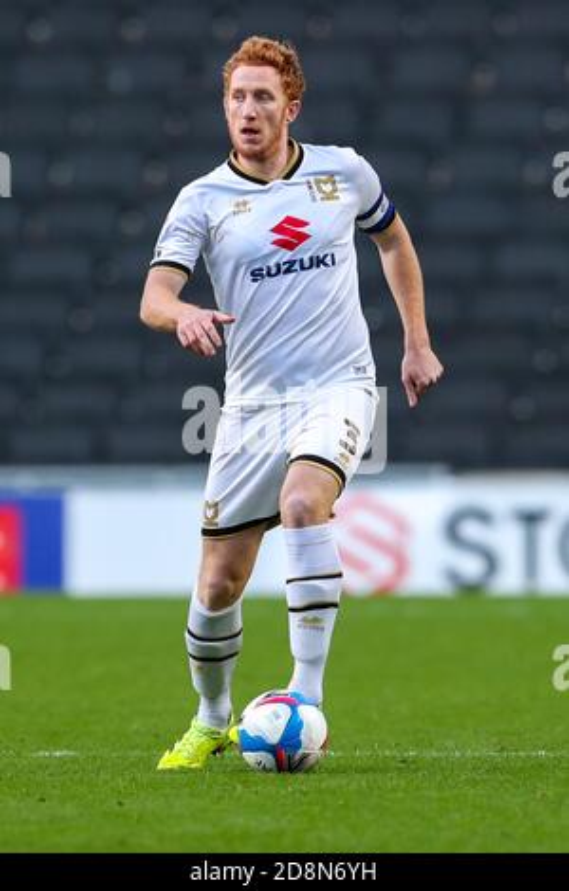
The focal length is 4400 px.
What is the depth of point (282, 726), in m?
12.914
